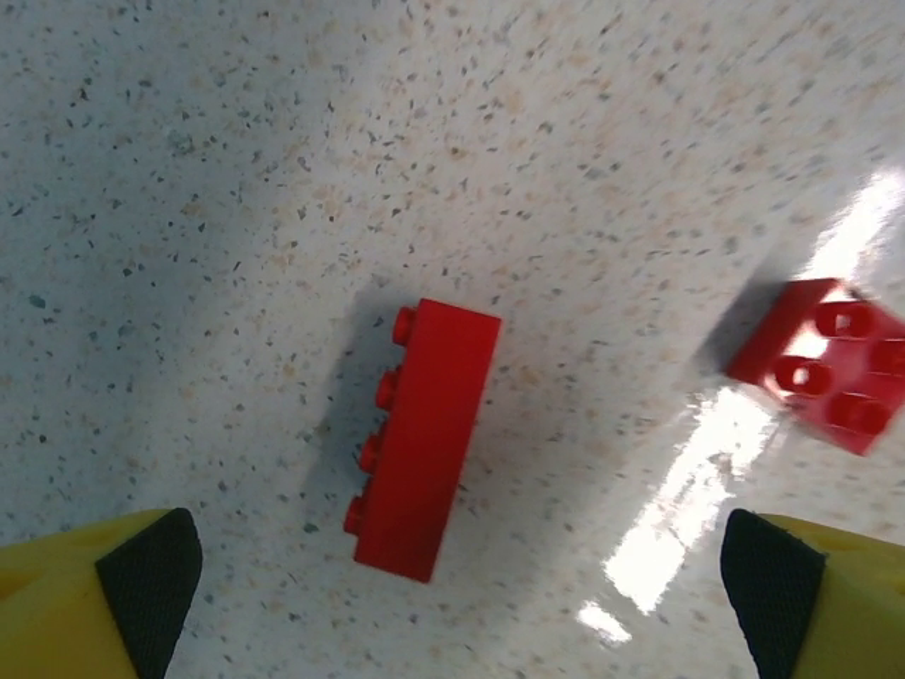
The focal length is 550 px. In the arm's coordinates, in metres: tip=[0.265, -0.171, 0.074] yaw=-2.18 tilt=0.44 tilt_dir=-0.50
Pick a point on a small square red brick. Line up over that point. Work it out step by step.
Small square red brick: pixel (827, 379)
Where the gripper would land: (469, 477)
Error right in the image: about 0.082 m
Error up in the image: about 0.023 m
Image right, in the arm's axes = (cos(yaw), sin(yaw)) = (cos(-2.18), sin(-2.18)) = (-0.572, -0.820)
Image up, in the arm's axes = (-sin(yaw), cos(yaw)) = (0.820, -0.572)
Move = error right * image right + error up * image up = 0.082 * (-0.572, -0.820) + 0.023 * (0.820, -0.572) = (-0.028, -0.080) m
Goal = tip + move = (0.265, -0.171) + (-0.028, -0.080) = (0.237, -0.251) m
Length of the move = sqrt((-0.028)^2 + (-0.080)^2) = 0.085 m
Lined up to begin with (within 0.02 m)? 0.085 >= 0.02, so no
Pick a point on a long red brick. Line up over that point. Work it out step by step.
Long red brick: pixel (424, 439)
Where the gripper would land: (469, 477)
Error right in the image: about -0.010 m
Error up in the image: about 0.010 m
Image right, in the arm's axes = (cos(yaw), sin(yaw)) = (cos(-2.18), sin(-2.18)) = (-0.572, -0.820)
Image up, in the arm's axes = (-sin(yaw), cos(yaw)) = (0.820, -0.572)
Move = error right * image right + error up * image up = -0.010 * (-0.572, -0.820) + 0.010 * (0.820, -0.572) = (0.014, 0.002) m
Goal = tip + move = (0.265, -0.171) + (0.014, 0.002) = (0.279, -0.169) m
Length of the move = sqrt(0.014^2 + 0.002^2) = 0.014 m
Lined up to begin with (within 0.02 m)? 0.014 < 0.02, so yes
